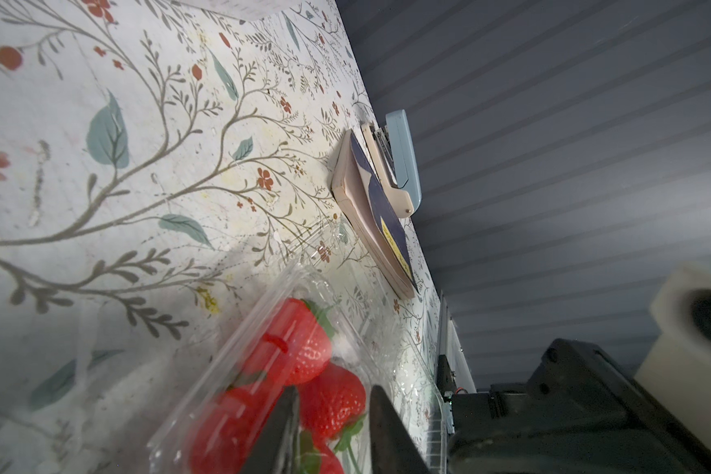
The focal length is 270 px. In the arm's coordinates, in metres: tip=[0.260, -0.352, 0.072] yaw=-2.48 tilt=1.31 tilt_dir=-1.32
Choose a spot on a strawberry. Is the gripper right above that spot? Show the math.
Strawberry: pixel (332, 398)
Where the gripper would land: (224, 411)
Gap right in the picture: about 0.026 m
Gap up in the picture: about 0.005 m
Picture right, in the arm's axes = (cos(yaw), sin(yaw)) = (cos(-2.48), sin(-2.48)) = (-0.789, -0.614)
Picture up, in the arm's axes = (-sin(yaw), cos(yaw)) = (0.614, -0.789)
Move = gap right * picture right + gap up * picture up = 0.026 * (-0.789, -0.614) + 0.005 * (0.614, -0.789) = (-0.017, -0.020) m
Goal = tip + move = (0.260, -0.352) + (-0.017, -0.020) = (0.243, -0.372) m
Length of the move = sqrt((-0.017)^2 + (-0.020)^2) = 0.026 m
Lined up (within 0.02 m)? 0.026 >= 0.02, so no
